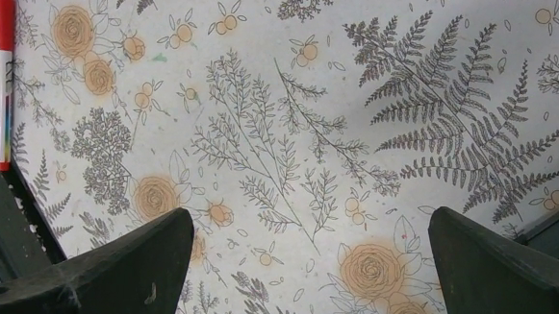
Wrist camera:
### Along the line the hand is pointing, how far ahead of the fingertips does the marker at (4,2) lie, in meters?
0.226

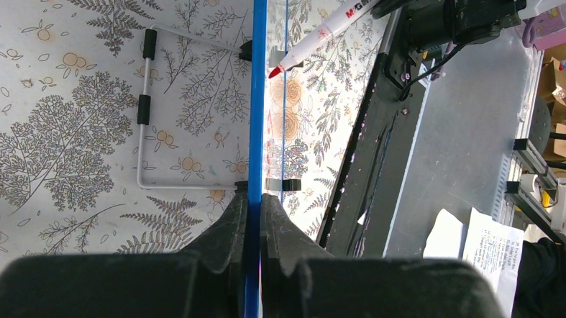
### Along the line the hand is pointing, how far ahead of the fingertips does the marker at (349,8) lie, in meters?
0.063

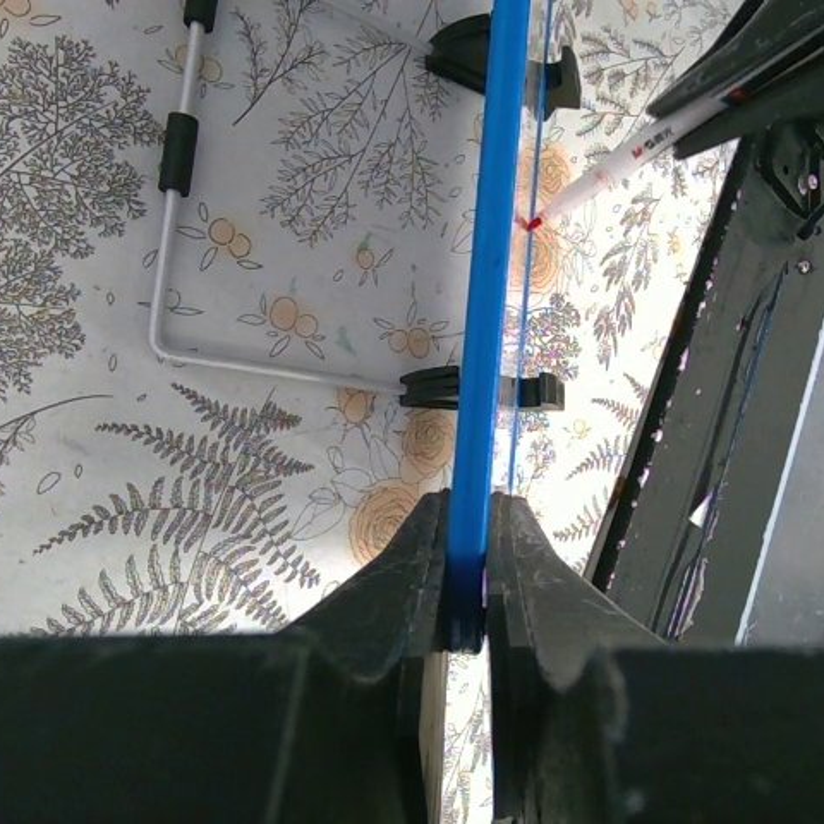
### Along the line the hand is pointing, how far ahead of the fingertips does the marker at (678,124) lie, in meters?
0.152

